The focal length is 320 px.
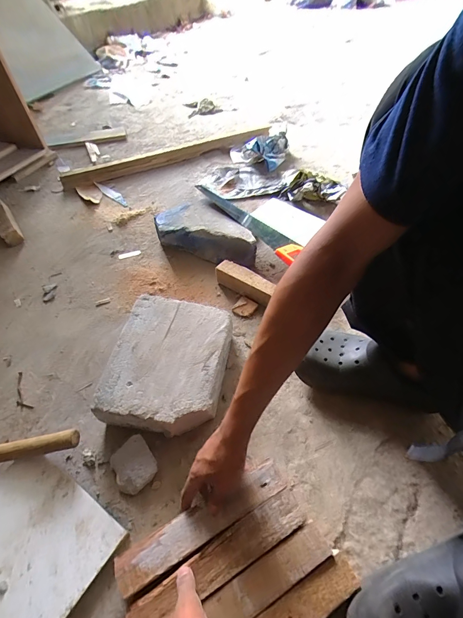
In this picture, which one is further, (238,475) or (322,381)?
(322,381)

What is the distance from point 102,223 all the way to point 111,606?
848 mm

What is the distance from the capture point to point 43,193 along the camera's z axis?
102.8 centimetres

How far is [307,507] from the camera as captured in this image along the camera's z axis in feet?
1.554

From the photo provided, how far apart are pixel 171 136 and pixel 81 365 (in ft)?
3.522

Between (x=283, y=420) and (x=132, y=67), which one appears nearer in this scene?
(x=283, y=420)

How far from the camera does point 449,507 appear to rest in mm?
469

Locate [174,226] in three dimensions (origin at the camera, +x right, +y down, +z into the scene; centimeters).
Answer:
(-14.4, -20.7, 79.4)

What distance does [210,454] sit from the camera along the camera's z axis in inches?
16.04

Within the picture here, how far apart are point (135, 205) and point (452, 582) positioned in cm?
103.9

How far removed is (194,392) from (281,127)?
1312 millimetres

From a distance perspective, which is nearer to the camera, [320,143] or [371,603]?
[371,603]

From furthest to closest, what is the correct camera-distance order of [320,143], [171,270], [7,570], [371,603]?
[320,143], [171,270], [7,570], [371,603]

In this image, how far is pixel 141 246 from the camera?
86.1 cm

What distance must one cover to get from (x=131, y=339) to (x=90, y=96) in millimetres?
1555

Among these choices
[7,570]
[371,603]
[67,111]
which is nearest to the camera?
[371,603]

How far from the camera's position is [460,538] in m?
0.390

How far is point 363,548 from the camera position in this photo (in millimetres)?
439

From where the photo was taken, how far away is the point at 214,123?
1.410m

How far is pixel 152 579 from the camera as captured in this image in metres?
0.393

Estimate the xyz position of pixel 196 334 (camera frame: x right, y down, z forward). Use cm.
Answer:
(-6.5, 4.8, 58.9)

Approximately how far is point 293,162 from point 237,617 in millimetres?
1208

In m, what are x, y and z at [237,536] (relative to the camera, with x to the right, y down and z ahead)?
(0.008, 0.298, 0.414)
